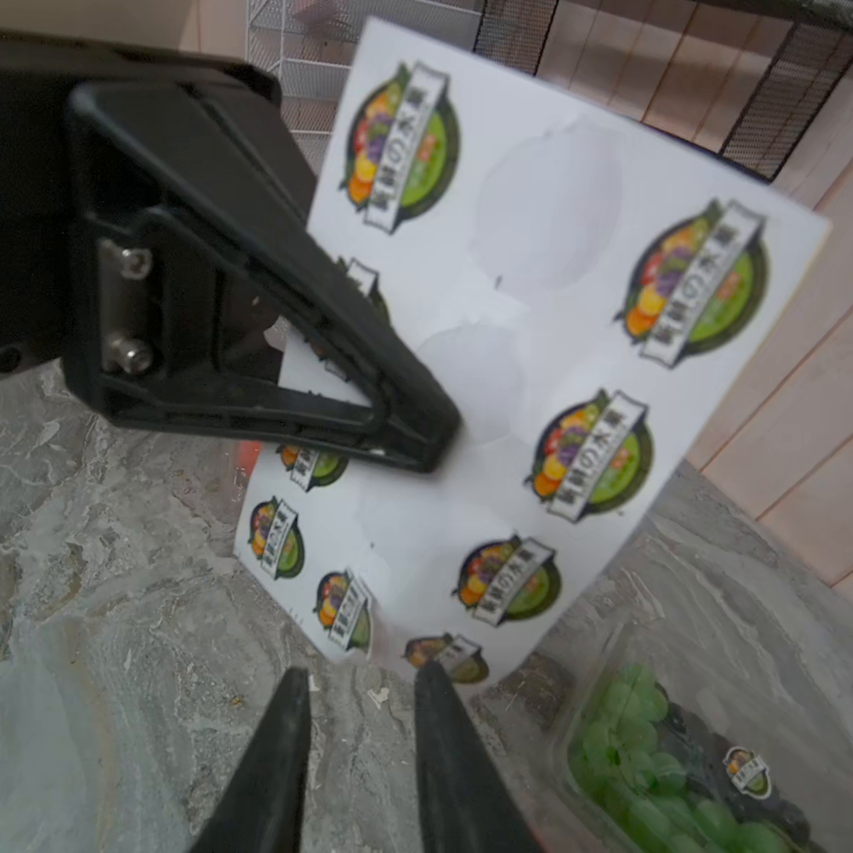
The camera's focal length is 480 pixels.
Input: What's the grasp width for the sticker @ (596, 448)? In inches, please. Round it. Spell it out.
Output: one inch
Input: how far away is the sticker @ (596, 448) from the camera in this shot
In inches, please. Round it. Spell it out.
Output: three inches
